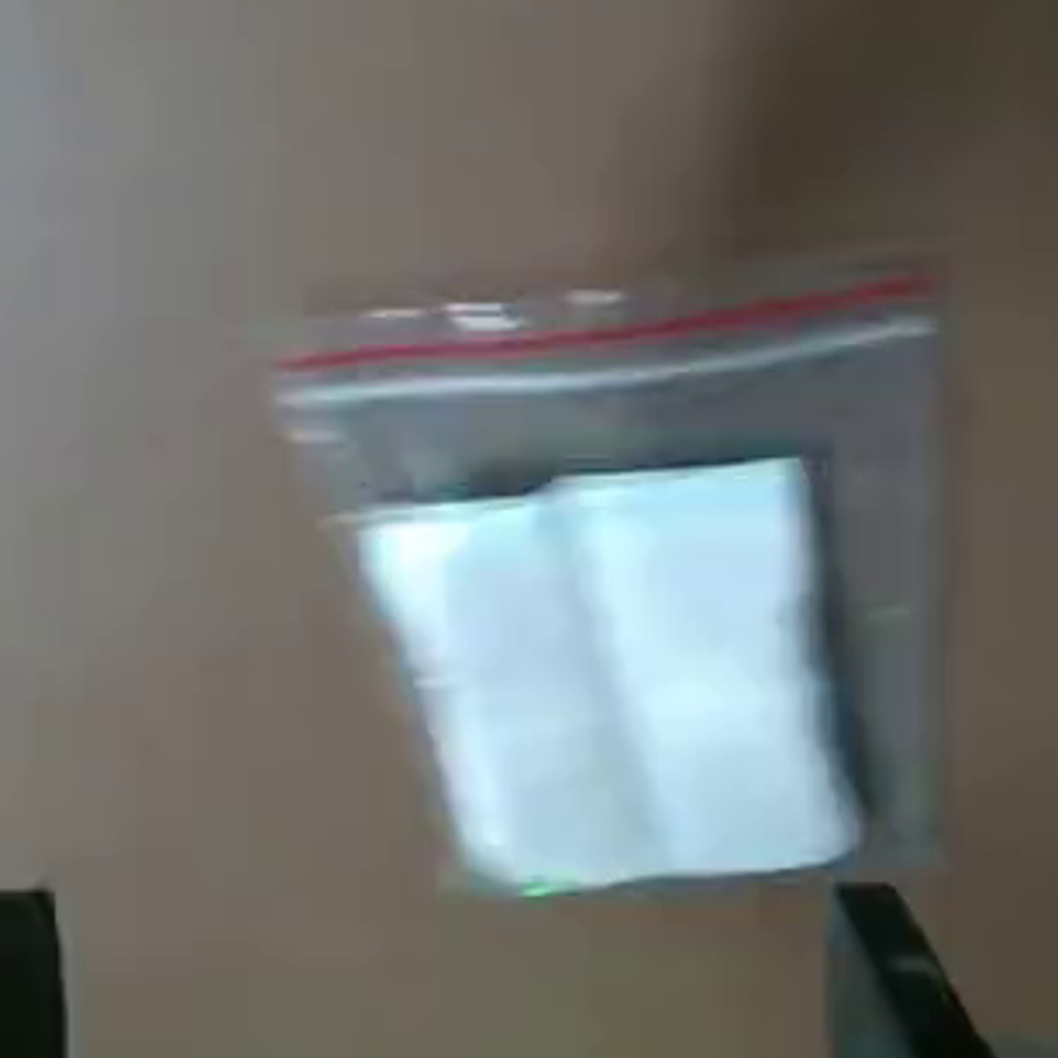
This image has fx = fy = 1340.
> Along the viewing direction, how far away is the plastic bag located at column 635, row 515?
about 20.3cm
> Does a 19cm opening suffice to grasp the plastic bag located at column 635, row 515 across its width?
yep
